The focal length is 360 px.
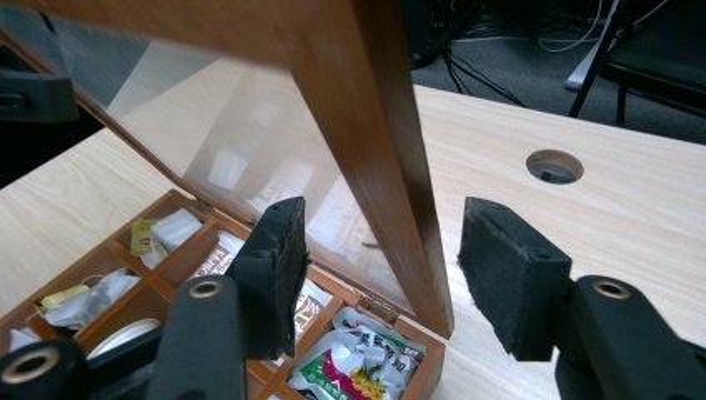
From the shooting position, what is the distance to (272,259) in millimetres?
70

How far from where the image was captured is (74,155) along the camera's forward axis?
470mm

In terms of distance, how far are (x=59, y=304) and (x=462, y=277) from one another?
294 millimetres

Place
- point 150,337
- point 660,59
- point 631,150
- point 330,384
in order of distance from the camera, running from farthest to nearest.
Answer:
point 660,59 > point 631,150 > point 330,384 > point 150,337

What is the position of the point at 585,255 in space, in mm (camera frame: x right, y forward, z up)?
(179, 277, -43)

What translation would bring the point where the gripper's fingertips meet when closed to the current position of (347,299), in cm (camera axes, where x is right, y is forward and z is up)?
(-1.2, 10.8, -5.4)

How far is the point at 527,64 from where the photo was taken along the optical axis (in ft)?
5.278

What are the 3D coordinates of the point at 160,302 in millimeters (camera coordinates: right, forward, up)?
(-138, 260, -74)

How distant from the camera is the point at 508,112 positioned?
0.410 metres

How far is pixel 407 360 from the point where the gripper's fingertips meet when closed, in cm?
12.1

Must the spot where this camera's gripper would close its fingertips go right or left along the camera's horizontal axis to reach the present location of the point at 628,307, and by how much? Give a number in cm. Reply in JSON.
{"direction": "right", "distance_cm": 3.7}

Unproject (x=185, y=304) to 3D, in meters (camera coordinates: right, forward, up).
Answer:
(-0.028, 0.060, -0.017)

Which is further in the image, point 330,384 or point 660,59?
point 660,59

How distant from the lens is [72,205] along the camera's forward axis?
1.317 ft

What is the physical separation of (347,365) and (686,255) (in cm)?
26.3

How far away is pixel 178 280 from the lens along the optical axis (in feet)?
0.873

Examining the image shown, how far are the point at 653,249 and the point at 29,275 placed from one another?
53.8 cm

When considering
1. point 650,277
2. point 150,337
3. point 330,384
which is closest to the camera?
point 150,337

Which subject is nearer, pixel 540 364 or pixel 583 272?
pixel 540 364

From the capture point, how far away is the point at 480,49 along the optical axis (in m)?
1.758

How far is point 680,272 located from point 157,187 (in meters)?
0.480

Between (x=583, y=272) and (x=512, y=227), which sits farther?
(x=583, y=272)

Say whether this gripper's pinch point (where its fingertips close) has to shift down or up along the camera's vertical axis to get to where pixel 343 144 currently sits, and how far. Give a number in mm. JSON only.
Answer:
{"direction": "up", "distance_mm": 18}

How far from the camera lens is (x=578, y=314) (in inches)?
2.46

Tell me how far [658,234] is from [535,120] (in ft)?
0.543

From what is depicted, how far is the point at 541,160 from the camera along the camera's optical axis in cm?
35.8

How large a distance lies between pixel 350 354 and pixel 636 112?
1.550 m
